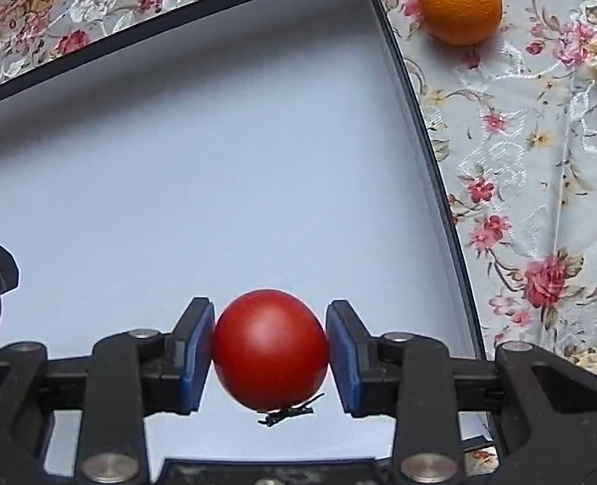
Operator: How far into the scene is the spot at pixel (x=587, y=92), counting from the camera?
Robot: approximately 22.7 cm
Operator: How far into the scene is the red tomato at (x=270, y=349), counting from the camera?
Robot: approximately 11.9 cm
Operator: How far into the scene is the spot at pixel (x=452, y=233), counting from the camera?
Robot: approximately 19.6 cm
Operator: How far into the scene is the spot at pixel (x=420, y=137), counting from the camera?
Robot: approximately 20.9 cm
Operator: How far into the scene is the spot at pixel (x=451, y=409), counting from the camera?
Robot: approximately 7.2 cm
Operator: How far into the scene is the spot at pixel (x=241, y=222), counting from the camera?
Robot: approximately 25.6 cm
